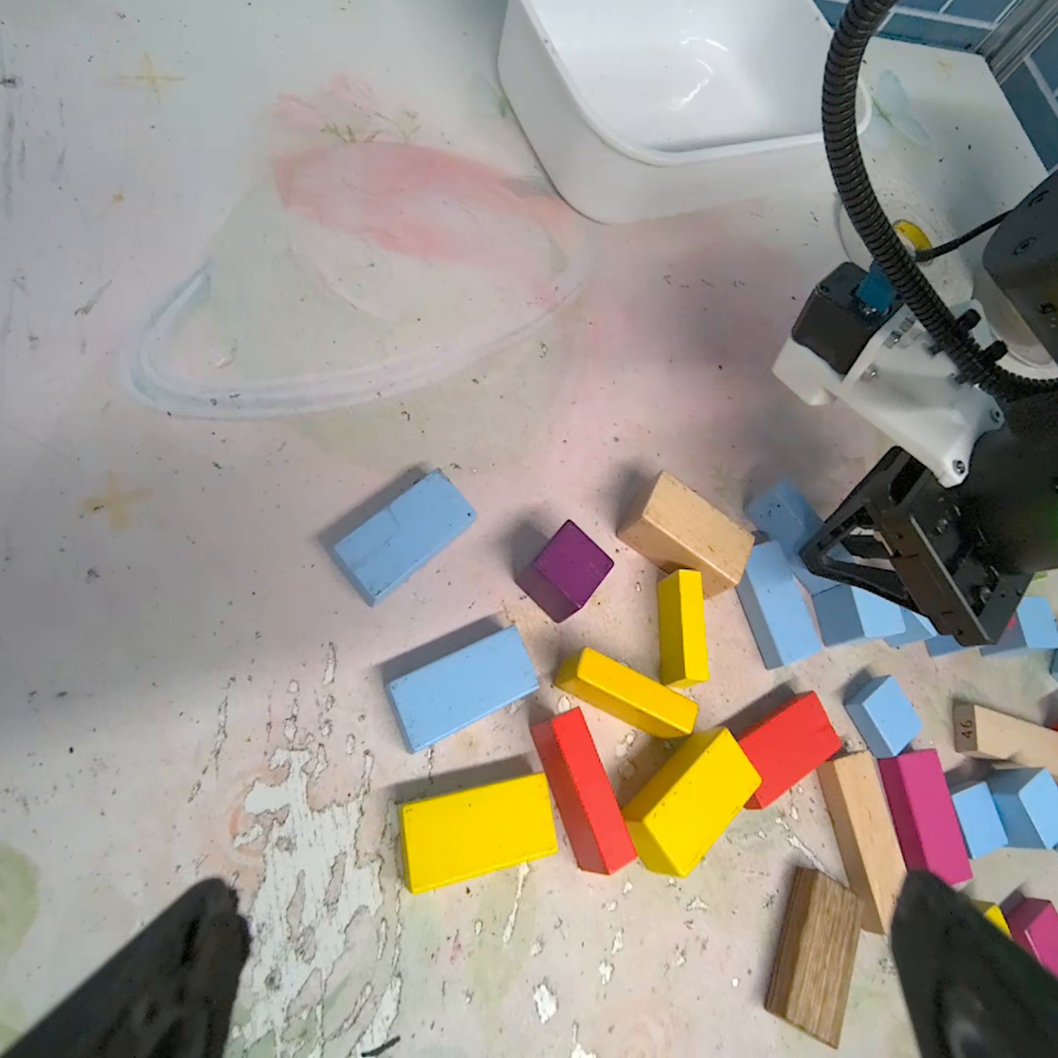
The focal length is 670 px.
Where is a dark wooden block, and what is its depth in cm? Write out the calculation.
Position in the image: (815, 960)
Edge pixels: (777, 949), (853, 964)
Size in pixels = sqrt((853 - 777)^2 + (964 - 949)^2) = 77 px
Actual size: about 3.5 cm
Depth = focal length * actual size / size in pixels = 670 * 3.5 / 77 = 30.5 cm
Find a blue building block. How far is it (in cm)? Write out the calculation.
Position in the image: (462, 686)
Edge pixels: (398, 719), (529, 658)
Size in pixels = sqrt((529 - 398)^2 + (719 - 658)^2) = 145 px
Actual size: about 5.9 cm
Depth = focal length * actual size / size in pixels = 670 * 5.9 / 145 = 27.3 cm
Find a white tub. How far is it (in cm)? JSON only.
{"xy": [538, 135], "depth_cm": 40.1}
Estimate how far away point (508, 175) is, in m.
0.406
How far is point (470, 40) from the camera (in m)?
0.436
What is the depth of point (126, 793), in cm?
24.1
